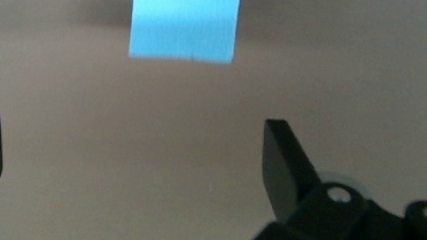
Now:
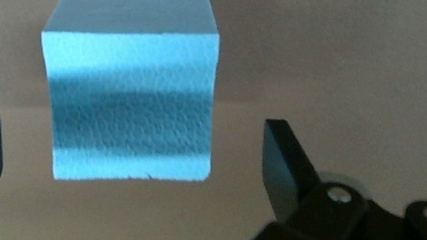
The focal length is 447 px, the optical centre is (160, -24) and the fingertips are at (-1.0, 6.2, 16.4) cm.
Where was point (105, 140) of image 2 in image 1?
[167, 30]
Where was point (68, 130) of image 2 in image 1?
[144, 21]
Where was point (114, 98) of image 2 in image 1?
[175, 2]
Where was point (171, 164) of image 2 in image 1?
[208, 49]
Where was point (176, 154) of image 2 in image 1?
[212, 43]
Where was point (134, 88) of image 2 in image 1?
out of view
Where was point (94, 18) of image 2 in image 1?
out of view
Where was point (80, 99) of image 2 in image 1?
[154, 1]
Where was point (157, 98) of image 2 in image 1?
[203, 2]
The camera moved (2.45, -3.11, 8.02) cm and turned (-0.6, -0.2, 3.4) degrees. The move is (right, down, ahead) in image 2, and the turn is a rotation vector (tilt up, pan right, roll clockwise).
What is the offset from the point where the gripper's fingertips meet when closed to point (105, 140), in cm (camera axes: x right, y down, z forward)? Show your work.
In image 1: (167, 30)
Lens distortion: small
Corrected for the turn = (167, 30) rotated by (0.6, 0.2, -3.4) degrees = (172, 25)
Shift in y = 25 - 140 = -115 px
Pixels from centre = 25 - (-24) = 49 px
Depth = (focal length × move down - pixels from centre × move ahead) / shift = (447 × (-3.11) - 49 × 8.02) / (-115) = (-1390.17 - 392.98) / (-115) = -1783.15 / (-115) = 15.5 cm
Right of the camera = (x - centre x) × depth / focal length = (105 - 160) × 15.5 / 447 = -1.9 cm
Down from the camera = (y - centre y) × depth / focal length = (140 - (-24)) × 15.5 / 447 = 5.7 cm
Offset = (right, down, depth) - fingertips = (-1.9, 5.7, 15.5) - (-1.0, 6.2, 16.4) = (-0.9, -0.5, -0.9) cm
Is that point where the fingertips would close? yes
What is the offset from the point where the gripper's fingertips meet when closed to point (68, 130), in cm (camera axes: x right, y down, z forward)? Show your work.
In image 1: (144, 21)
Lens distortion: small
Corrected for the turn = (144, 21) rotated by (0.6, 0.2, -3.4) degrees = (148, 17)
Shift in y = 17 - 130 = -113 px
Pixels from centre = 17 - (-24) = 41 px
Depth = (focal length × move down - pixels from centre × move ahead) / shift = (447 × (-3.11) - 41 × 8.02) / (-113) = (-1390.17 - 328.82) / (-113) = -1718.99 / (-113) = 15.2 cm
Right of the camera = (x - centre x) × depth / focal length = (68 - 160) × 15.2 / 447 = -3.1 cm
Down from the camera = (y - centre y) × depth / focal length = (130 - (-24)) × 15.2 / 447 = 5.2 cm
Offset = (right, down, depth) - fingertips = (-3.1, 5.2, 15.2) - (-1.0, 6.2, 16.4) = (-2.1, -1.0, -1.2) cm
Is that point where the fingertips would close? maybe
